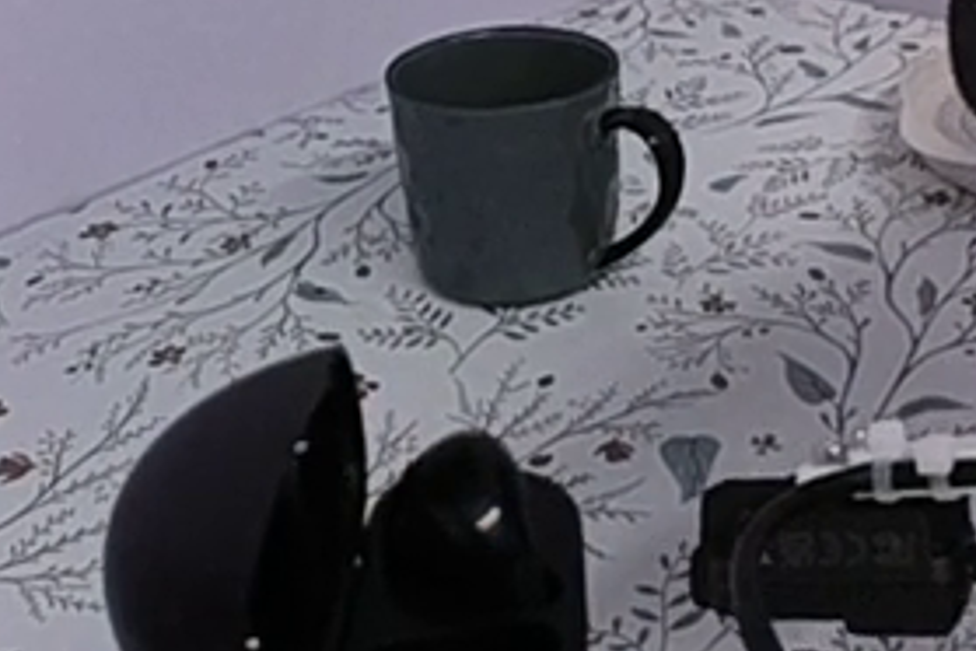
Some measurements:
**Question:** Would it be correct to say the black earbud at pixel (449, 519) sits farther from the lens than the mug at pixel (512, 117)?
**Answer:** no

**Question:** To bring the camera into contact with one of the black earbud at pixel (449, 519) or the mug at pixel (512, 117), which needs less travel?
**Answer:** the black earbud

